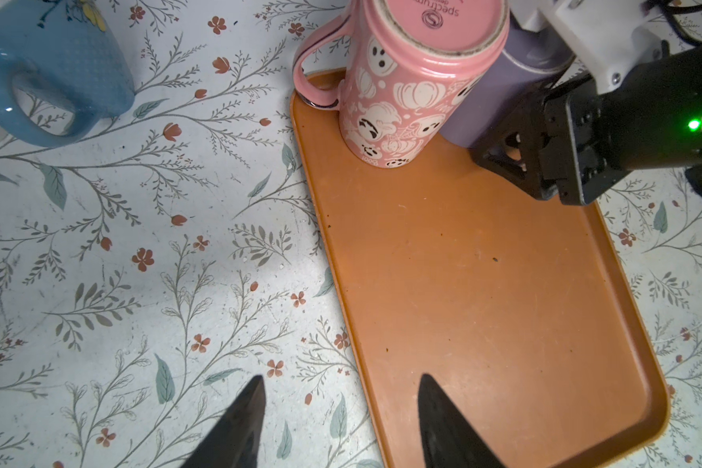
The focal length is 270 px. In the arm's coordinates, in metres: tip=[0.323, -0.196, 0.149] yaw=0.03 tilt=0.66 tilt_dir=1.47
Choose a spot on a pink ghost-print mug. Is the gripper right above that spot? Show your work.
Pink ghost-print mug: at (423, 48)
Spot straight below the gripper: (321, 334)
Gap right in the image ~ 0.044 m
Gap up in the image ~ 0.147 m
Image right, in the arm's axes = (cos(yaw), sin(yaw)) = (cos(0.03), sin(0.03)) = (1.000, 0.030)
Image up, in the arm's axes = (-sin(yaw), cos(yaw)) = (-0.030, 1.000)
Move = gap right * image right + gap up * image up = 0.044 * (1.000, 0.030) + 0.147 * (-0.030, 1.000) = (0.040, 0.148) m
Goal = tip + move = (0.323, -0.196) + (0.040, 0.148) = (0.363, -0.048) m
Length of the move = sqrt(0.040**2 + 0.148**2) = 0.153 m
Lined up (within 0.02 m)? 0.153 >= 0.02, so no
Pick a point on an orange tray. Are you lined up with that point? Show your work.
Orange tray: at (481, 286)
Spot straight below the gripper: (321, 334)
Gap right in the image ~ 0.147 m
Gap up in the image ~ 0.038 m
Image right, in the arm's axes = (cos(yaw), sin(yaw)) = (cos(0.03), sin(0.03)) = (1.000, 0.030)
Image up, in the arm's axes = (-sin(yaw), cos(yaw)) = (-0.030, 1.000)
Move = gap right * image right + gap up * image up = 0.147 * (1.000, 0.030) + 0.038 * (-0.030, 1.000) = (0.146, 0.042) m
Goal = tip + move = (0.323, -0.196) + (0.146, 0.042) = (0.469, -0.154) m
Length of the move = sqrt(0.146**2 + 0.042**2) = 0.152 m
Lined up (within 0.02 m)? 0.152 >= 0.02, so no
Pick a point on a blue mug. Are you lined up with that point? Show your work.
Blue mug: at (43, 46)
Spot straight below the gripper: (321, 334)
Gap right in the image ~ -0.167 m
Gap up in the image ~ 0.164 m
Image right, in the arm's axes = (cos(yaw), sin(yaw)) = (cos(0.03), sin(0.03)) = (1.000, 0.030)
Image up, in the arm's axes = (-sin(yaw), cos(yaw)) = (-0.030, 1.000)
Move = gap right * image right + gap up * image up = -0.167 * (1.000, 0.030) + 0.164 * (-0.030, 1.000) = (-0.172, 0.159) m
Goal = tip + move = (0.323, -0.196) + (-0.172, 0.159) = (0.151, -0.037) m
Length of the move = sqrt((-0.172)**2 + 0.159**2) = 0.234 m
Lined up (within 0.02 m)? 0.234 >= 0.02, so no
